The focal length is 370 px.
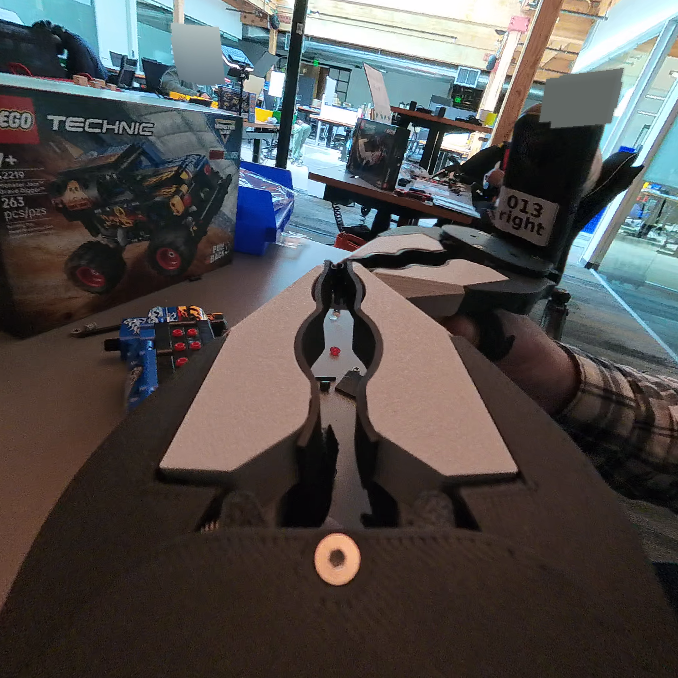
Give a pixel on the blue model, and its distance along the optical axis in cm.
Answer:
[158, 336], 21.3 cm

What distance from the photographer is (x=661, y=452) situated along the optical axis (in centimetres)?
26.7

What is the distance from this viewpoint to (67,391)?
27.5 cm

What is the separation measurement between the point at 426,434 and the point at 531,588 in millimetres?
27

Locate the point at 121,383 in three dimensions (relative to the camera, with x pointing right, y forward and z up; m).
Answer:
(-0.169, 0.291, -0.032)

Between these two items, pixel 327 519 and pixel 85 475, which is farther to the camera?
pixel 327 519

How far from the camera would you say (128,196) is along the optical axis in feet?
1.083

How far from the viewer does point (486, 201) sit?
7.980 feet

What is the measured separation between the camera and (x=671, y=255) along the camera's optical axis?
129.03 inches

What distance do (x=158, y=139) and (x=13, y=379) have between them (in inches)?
9.29

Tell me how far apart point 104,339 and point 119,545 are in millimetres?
325

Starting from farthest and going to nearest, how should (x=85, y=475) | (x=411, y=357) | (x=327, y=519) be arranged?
(x=327, y=519) → (x=411, y=357) → (x=85, y=475)

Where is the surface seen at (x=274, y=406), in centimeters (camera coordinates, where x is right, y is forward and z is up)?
(-1.3, 7.8, -1.3)

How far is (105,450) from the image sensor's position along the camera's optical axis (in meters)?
0.070

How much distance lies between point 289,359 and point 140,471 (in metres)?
0.037

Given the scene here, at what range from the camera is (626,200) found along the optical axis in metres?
3.336

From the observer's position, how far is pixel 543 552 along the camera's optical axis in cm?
5.7
